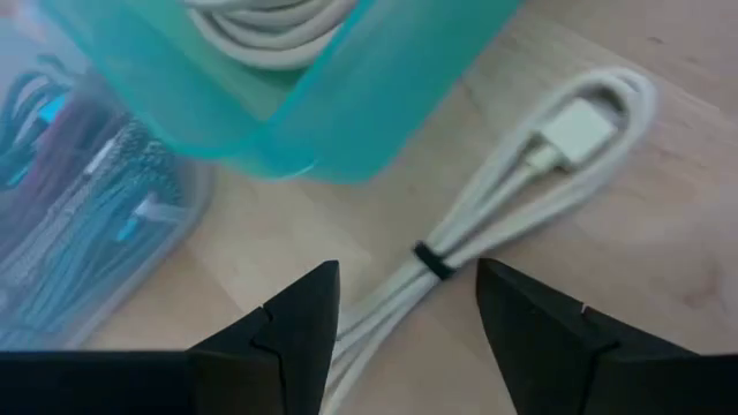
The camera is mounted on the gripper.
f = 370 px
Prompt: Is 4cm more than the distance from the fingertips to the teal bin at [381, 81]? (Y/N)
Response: N

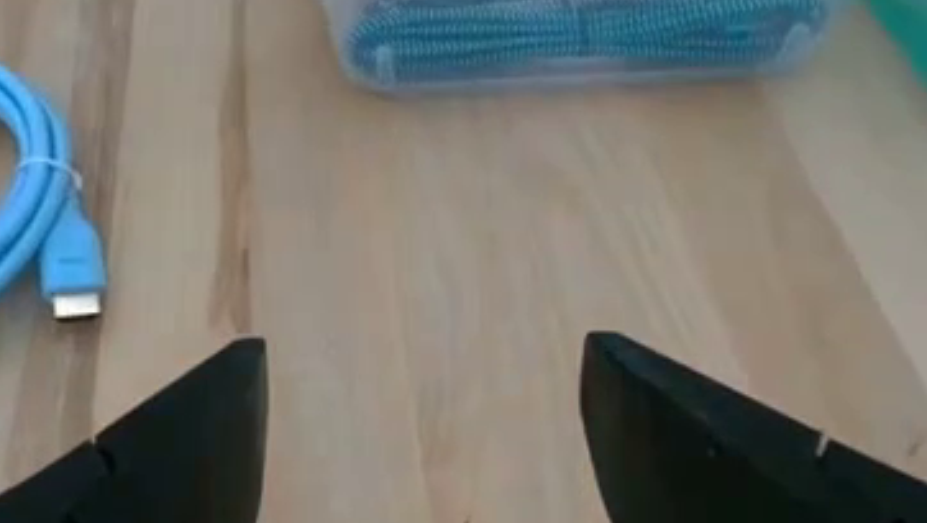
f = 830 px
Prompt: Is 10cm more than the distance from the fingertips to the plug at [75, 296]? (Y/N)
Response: N

